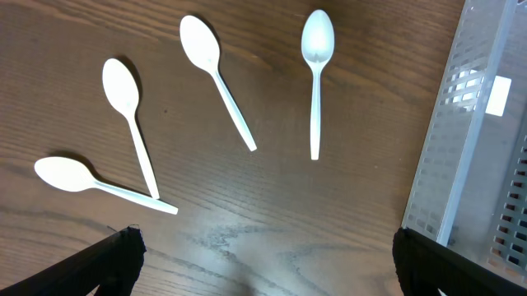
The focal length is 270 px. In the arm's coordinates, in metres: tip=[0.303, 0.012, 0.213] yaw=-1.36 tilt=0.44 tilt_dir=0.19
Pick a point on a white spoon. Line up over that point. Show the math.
White spoon: at (317, 34)
Where the gripper would land: (263, 174)
Error right in the image: about 0.059 m
Error up in the image: about 0.161 m
Image right, in the arm's axes = (cos(yaw), sin(yaw)) = (cos(-1.36), sin(-1.36)) = (0.209, -0.978)
Image up, in the arm's axes = (-sin(yaw), cos(yaw)) = (0.978, 0.209)
Move = error right * image right + error up * image up = 0.059 * (0.209, -0.978) + 0.161 * (0.978, 0.209) = (0.170, -0.024) m
New position = tip + move = (0.303, 0.012) + (0.170, -0.024) = (0.473, -0.012) m
Length of the move = sqrt(0.170^2 + (-0.024)^2) = 0.172 m
Lined up before the move (within 0.02 m)? 0.172 >= 0.02, so no
